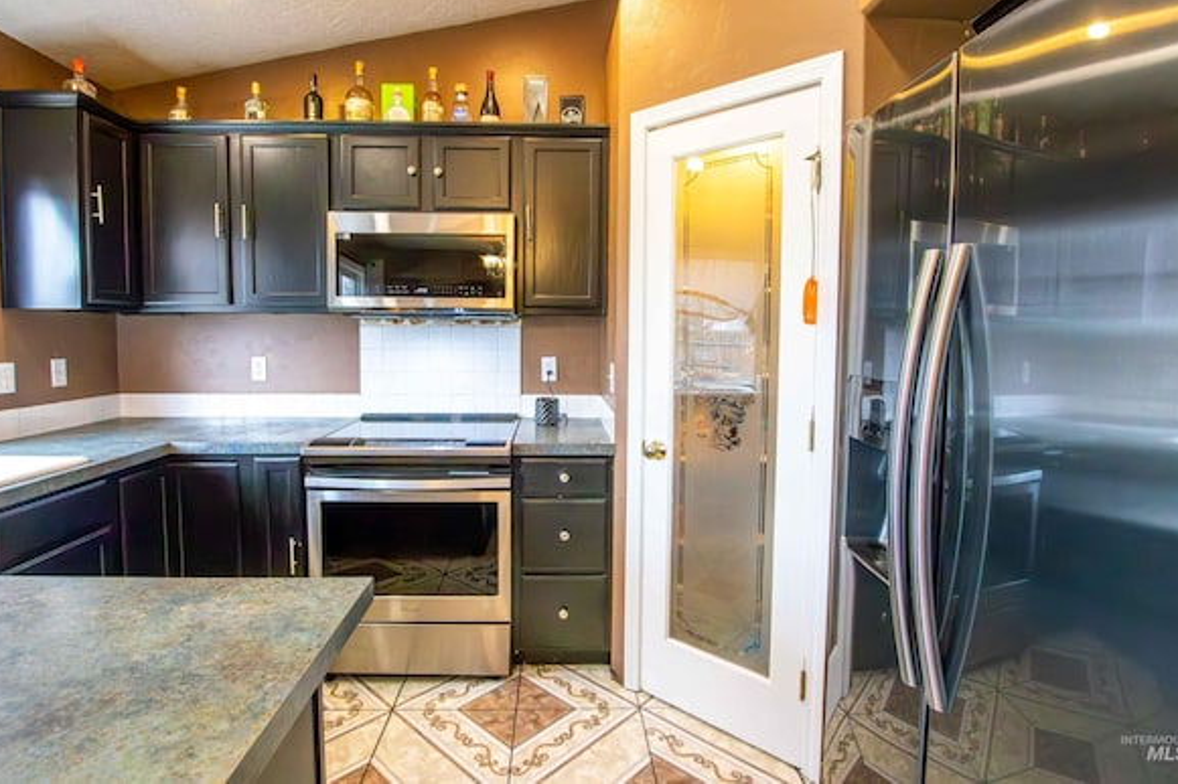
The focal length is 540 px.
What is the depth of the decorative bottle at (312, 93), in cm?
249.6
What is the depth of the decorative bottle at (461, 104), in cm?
249.2
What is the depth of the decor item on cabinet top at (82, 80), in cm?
225.8
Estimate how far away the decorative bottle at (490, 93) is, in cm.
256.7
